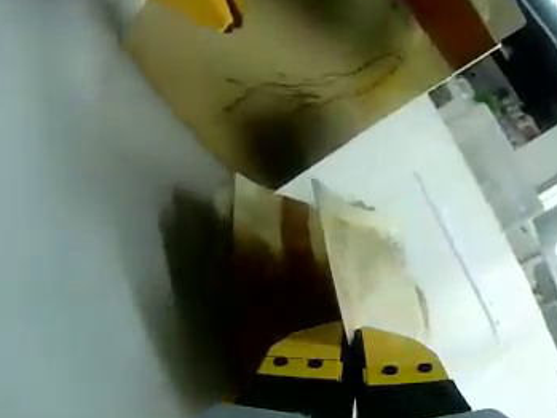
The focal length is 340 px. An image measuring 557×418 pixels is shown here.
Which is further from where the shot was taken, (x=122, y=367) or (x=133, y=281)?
(x=133, y=281)

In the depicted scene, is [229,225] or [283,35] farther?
[229,225]

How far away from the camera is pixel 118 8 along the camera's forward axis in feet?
0.551

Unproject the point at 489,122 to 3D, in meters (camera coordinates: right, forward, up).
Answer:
(0.734, 0.999, 0.300)

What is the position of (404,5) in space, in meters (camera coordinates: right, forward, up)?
(0.046, 0.109, 0.080)

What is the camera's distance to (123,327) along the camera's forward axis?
0.111 m

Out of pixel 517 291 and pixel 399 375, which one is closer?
pixel 399 375

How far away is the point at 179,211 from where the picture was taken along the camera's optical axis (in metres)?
0.154

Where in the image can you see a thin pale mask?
(366, 265)

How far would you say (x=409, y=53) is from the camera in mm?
121

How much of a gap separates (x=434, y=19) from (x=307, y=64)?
0.191 ft

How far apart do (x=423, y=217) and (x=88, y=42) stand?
38.8cm

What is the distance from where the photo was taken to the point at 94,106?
0.454 ft

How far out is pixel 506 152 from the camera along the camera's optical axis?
38.33 inches

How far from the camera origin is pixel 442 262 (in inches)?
14.40

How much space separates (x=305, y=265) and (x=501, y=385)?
36.6 cm

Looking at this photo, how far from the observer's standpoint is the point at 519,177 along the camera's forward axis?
95.1 centimetres

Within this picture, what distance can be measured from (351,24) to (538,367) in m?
0.726
